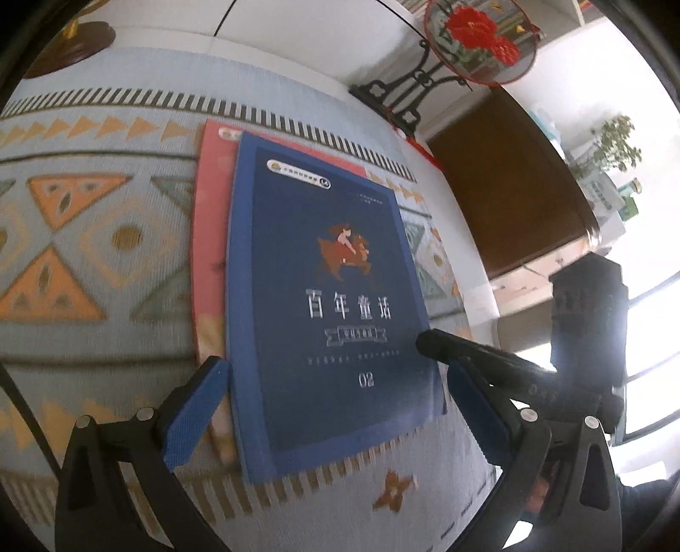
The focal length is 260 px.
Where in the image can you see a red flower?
(480, 38)

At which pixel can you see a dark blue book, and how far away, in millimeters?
(332,276), 170 millimeters

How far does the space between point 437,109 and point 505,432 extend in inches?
23.98

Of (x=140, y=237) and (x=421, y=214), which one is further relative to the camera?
(x=421, y=214)

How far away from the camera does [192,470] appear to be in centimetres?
8.5

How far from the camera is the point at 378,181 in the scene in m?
0.278

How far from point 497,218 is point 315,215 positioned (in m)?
0.406

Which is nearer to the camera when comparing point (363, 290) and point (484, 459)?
point (363, 290)

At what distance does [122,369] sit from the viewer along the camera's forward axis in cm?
8.4

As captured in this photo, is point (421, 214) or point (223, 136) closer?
point (223, 136)

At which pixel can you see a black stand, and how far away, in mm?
(407, 88), 353 mm

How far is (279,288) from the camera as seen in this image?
0.142 meters

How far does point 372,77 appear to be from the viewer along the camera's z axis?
1.200 ft

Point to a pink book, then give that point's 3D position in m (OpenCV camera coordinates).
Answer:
(211, 237), at (-0.070, -0.025, 0.132)

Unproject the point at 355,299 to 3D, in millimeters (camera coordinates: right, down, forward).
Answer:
(12, 11, 175)

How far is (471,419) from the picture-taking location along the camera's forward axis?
7.6cm

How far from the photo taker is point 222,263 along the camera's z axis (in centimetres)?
13.1

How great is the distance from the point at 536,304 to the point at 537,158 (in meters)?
0.279

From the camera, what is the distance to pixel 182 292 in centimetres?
11.6

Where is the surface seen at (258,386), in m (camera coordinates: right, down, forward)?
(-0.038, 0.050, 0.116)

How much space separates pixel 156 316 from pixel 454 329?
0.891 feet

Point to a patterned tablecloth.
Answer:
(106, 254)
